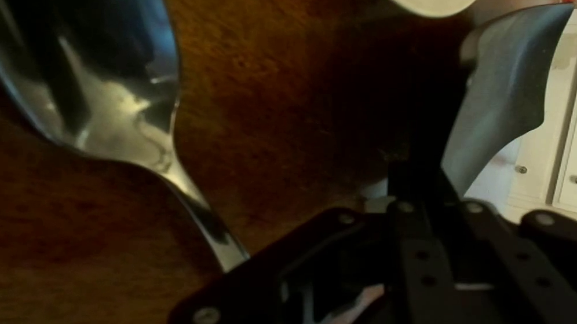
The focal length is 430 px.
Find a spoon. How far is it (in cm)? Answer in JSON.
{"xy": [68, 14], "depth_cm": 8.6}
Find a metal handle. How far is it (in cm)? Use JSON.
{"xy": [230, 254], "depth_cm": 13.9}
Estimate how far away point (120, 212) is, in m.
0.118
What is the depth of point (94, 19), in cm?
9.0
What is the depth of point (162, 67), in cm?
10.7
